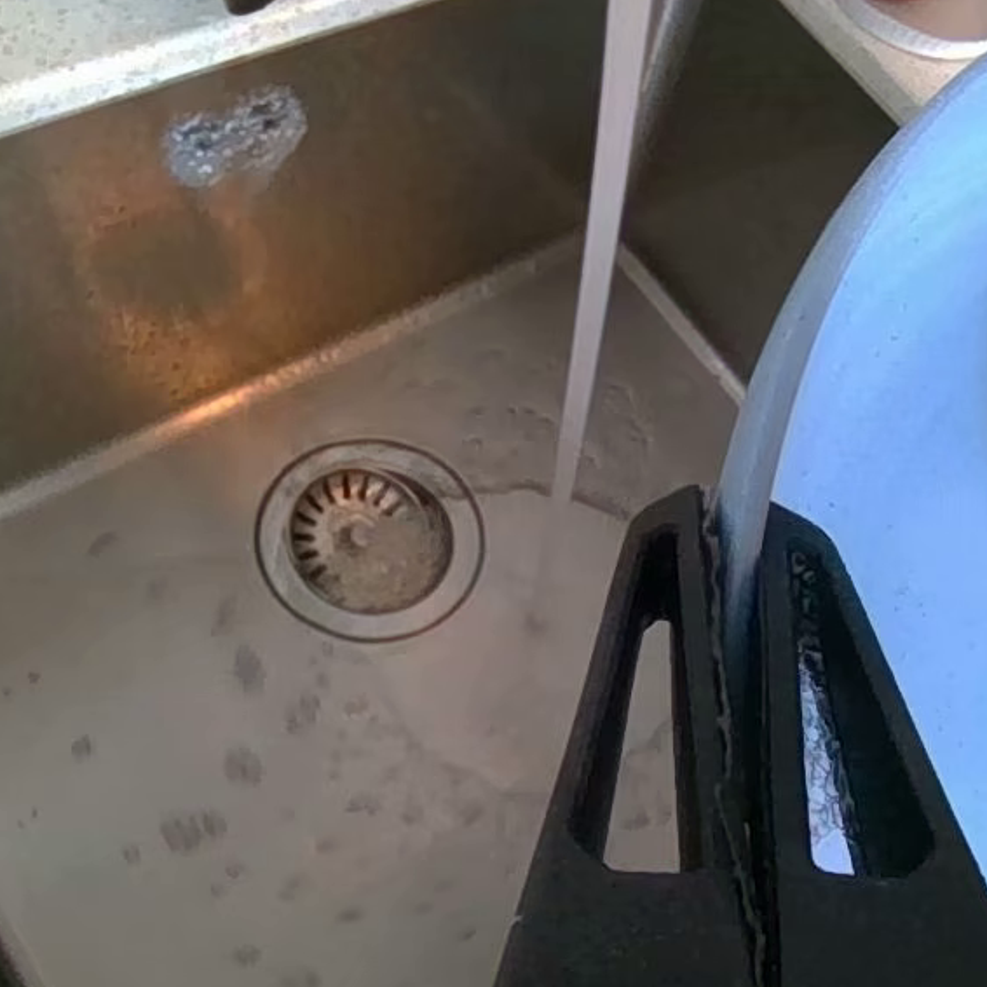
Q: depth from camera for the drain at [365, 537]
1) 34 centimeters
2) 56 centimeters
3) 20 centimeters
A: 2
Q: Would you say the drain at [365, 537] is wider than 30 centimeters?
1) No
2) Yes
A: 1
